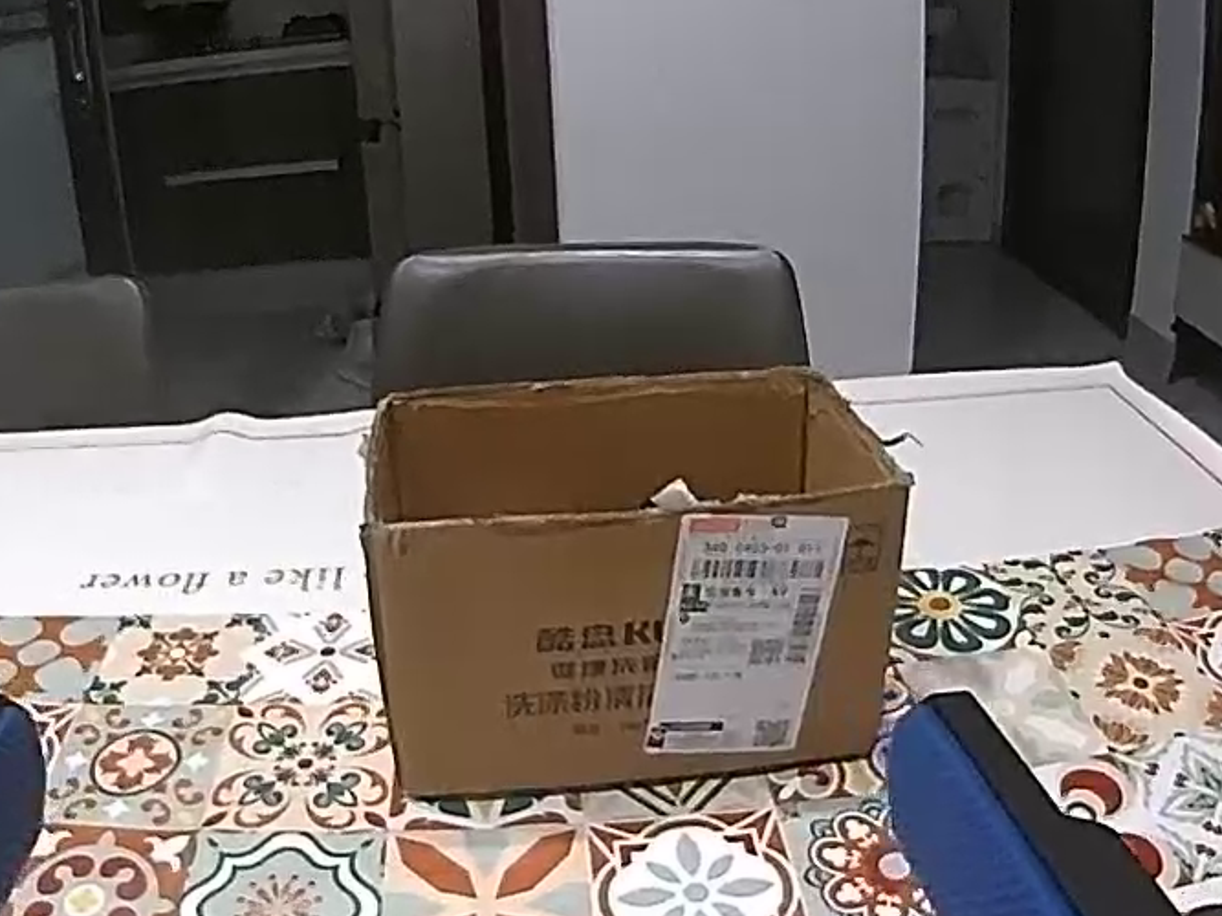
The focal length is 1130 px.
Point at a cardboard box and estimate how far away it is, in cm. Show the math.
Pixel: (534, 616)
Endpoints: (370, 598), (900, 563)
Apparent size = sqrt((900 - 370)^2 + (598 - 563)^2) = 531 px
Physical size ≈ 23.0 cm
Distance = focal length * physical size / apparent size = 1130 * 23.0 / 531 = 48.9 cm
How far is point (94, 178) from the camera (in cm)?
178.1
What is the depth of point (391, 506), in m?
0.552
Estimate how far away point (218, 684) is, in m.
0.610
